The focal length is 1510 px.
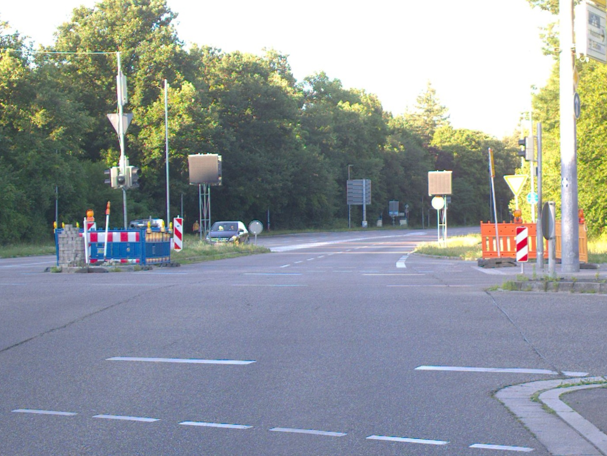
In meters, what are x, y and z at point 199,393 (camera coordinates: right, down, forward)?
(-0.82, 1.29, 11.94)

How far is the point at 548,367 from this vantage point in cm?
1321

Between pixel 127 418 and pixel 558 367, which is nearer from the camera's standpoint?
pixel 127 418

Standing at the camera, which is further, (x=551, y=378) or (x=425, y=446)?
(x=551, y=378)

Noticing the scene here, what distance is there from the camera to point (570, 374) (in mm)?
12757

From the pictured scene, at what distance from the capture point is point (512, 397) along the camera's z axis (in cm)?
1164

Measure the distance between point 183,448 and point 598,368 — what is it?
17.0 feet

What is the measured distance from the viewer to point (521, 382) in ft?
40.5

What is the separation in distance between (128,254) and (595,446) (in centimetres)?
3450

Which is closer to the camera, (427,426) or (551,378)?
(427,426)

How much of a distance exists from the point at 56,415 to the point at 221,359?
147 inches

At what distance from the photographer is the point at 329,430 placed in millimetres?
10020

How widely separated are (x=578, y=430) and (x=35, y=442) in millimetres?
3528

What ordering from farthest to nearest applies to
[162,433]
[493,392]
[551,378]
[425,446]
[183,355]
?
[183,355], [551,378], [493,392], [162,433], [425,446]

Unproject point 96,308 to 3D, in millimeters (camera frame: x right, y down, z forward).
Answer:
(-2948, 1133, 21560)

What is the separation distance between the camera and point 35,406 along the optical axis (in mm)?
11229

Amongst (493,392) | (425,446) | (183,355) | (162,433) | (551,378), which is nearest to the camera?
(425,446)

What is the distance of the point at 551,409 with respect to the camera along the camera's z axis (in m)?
10.9

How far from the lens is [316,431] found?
9.91m

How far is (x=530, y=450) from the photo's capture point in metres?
9.18

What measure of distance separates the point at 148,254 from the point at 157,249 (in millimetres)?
298

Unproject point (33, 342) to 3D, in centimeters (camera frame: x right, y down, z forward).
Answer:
(-292, 123, 1643)

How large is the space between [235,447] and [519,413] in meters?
2.45
